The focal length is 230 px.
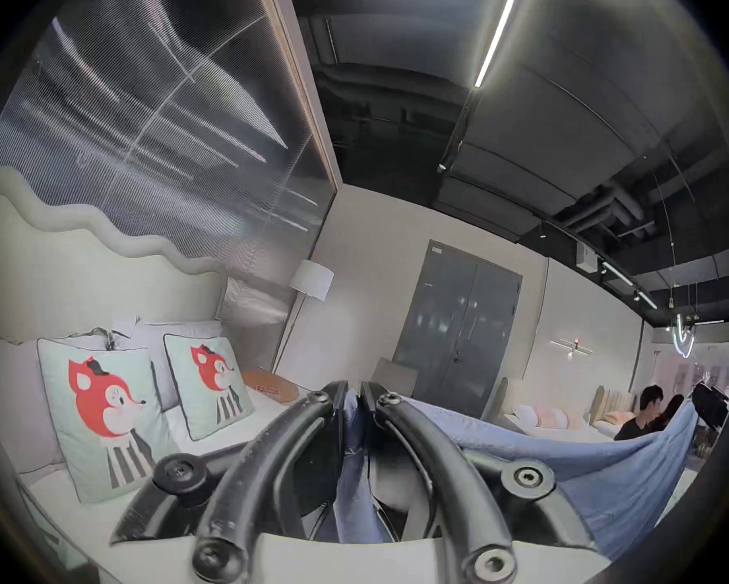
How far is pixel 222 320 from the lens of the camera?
1.412m

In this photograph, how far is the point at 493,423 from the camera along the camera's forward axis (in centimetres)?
232.9

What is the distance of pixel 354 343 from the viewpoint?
8.883 ft

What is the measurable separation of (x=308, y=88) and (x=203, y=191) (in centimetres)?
120.1

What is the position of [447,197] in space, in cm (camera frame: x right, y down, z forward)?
(102.0, -115.2, 253.6)

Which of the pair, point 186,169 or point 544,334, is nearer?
point 186,169

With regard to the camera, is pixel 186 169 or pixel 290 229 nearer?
pixel 186 169

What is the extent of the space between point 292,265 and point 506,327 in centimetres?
278.8

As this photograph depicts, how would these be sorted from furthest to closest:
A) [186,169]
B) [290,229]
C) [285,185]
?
1. [290,229]
2. [285,185]
3. [186,169]

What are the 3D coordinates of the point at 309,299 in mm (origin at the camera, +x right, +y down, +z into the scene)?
(-679, 96, 2789)

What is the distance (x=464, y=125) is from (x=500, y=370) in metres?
2.836

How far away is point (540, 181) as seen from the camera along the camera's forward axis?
1.558 metres

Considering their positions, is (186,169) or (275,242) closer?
(186,169)

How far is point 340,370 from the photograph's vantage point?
105.25 inches

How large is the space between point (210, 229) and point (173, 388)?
86.0 centimetres

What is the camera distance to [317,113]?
1597mm

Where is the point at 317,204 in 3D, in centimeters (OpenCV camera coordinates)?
(-54.4, -101.2, 250.3)

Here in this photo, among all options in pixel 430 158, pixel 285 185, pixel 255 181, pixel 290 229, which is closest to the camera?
pixel 255 181

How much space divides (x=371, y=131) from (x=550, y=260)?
3.317m

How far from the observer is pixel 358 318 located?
9.001ft

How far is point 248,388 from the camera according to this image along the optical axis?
1.166 m

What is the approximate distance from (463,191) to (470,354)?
1.979 meters

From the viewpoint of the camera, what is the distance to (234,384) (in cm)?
87.1
